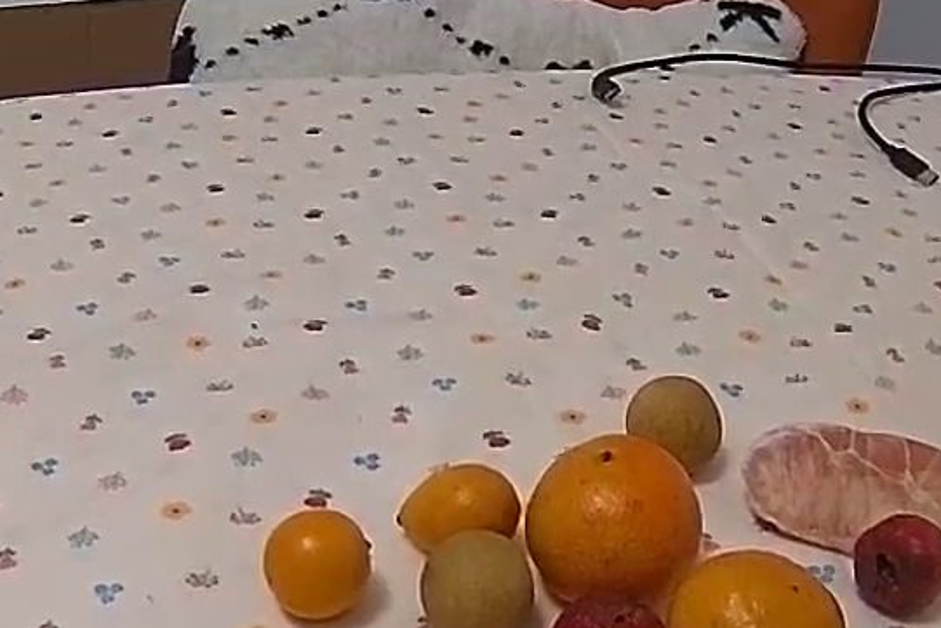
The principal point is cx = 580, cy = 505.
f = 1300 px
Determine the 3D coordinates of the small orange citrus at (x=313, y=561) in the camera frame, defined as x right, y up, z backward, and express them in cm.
(-5.6, -1.8, -28.5)
